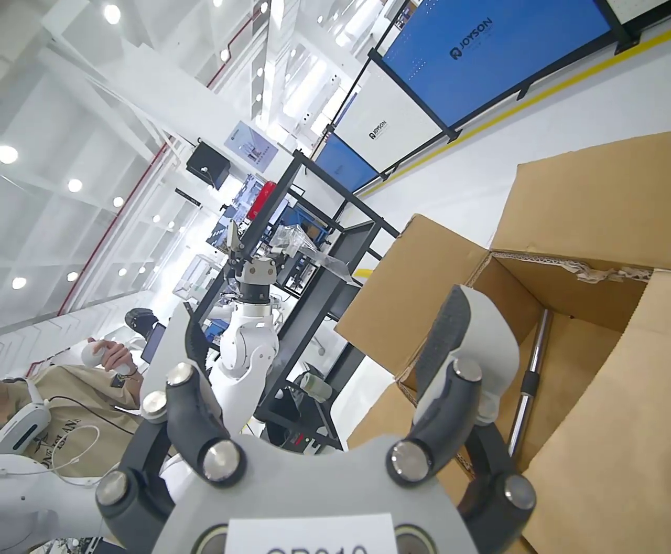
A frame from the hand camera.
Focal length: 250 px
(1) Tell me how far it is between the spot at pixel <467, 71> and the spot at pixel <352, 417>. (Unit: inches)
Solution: 106.0
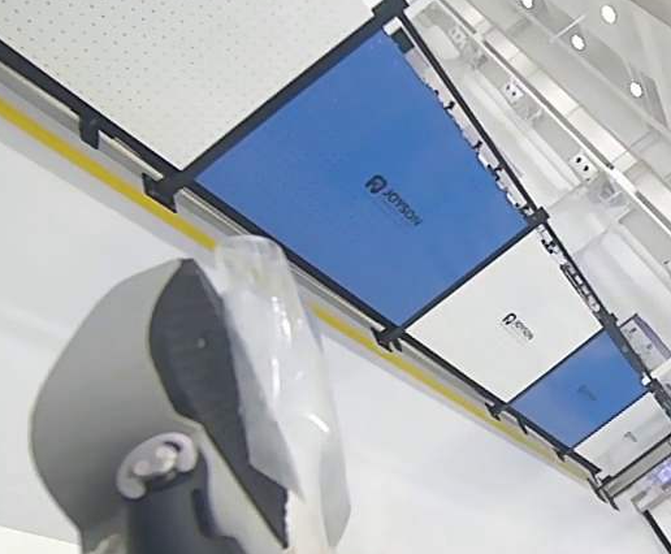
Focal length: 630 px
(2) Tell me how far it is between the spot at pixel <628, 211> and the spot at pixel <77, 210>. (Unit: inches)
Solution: 446.6
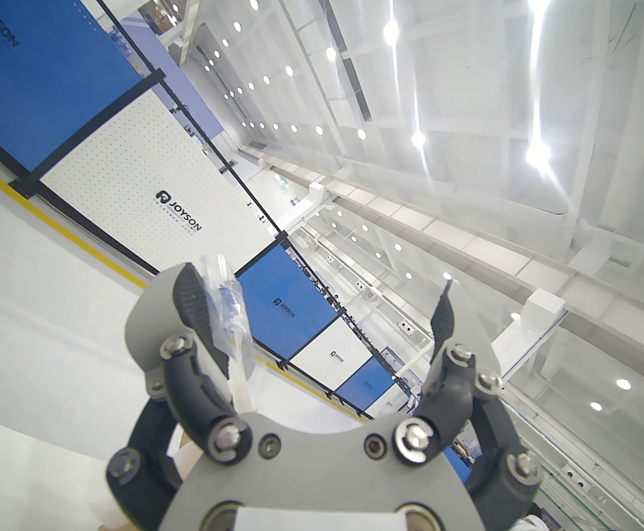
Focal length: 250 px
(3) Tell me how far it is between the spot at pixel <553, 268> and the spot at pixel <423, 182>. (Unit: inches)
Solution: 210.4
